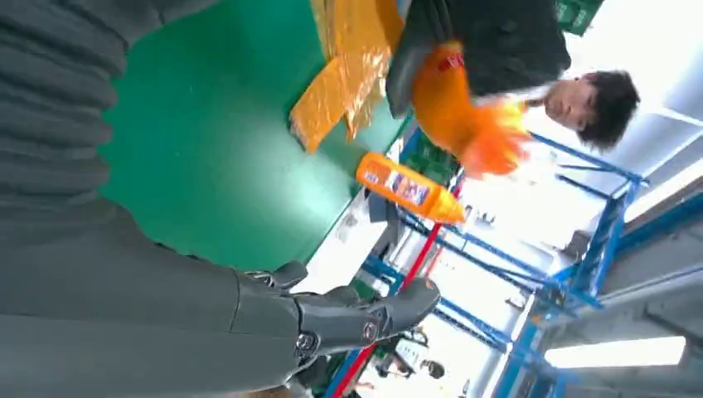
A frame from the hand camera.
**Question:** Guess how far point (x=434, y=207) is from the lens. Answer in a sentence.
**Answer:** Point (x=434, y=207) is at a depth of 74.8 cm.

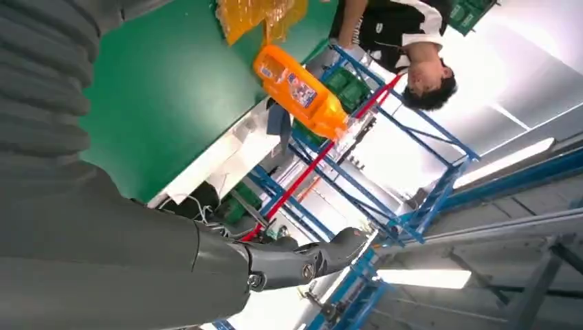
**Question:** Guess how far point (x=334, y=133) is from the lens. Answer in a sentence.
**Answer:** Point (x=334, y=133) is at a depth of 70.8 cm.

